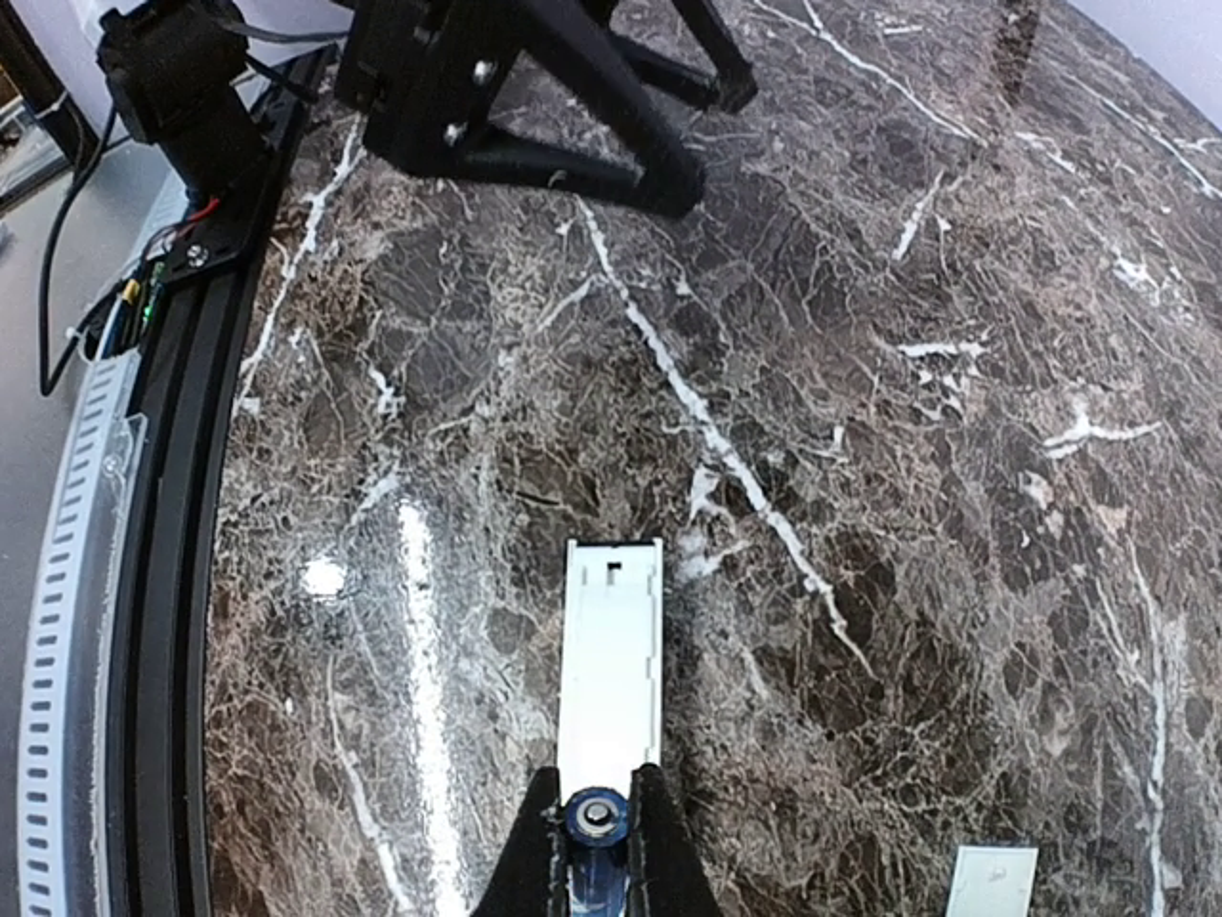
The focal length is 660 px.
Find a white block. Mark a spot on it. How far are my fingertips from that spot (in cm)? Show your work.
Where the fingertips would meet: pixel (595, 792), depth: about 9.4 cm
White block: pixel (608, 736), depth: about 17.1 cm
Ahead = object depth - fingertip depth = 17.1 - 9.4 = 7.7 cm
Right of the fingertips: about 0.4 cm
Down from the fingertips: about 2.5 cm
Straight-line distance = sqrt(ahead^2 + right^2 + down^2) = sqrt(7.7^2 + 0.4^2 + 2.5^2) = 8.1 cm
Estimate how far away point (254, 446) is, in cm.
26.8
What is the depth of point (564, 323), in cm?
27.4
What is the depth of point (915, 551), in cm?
20.6
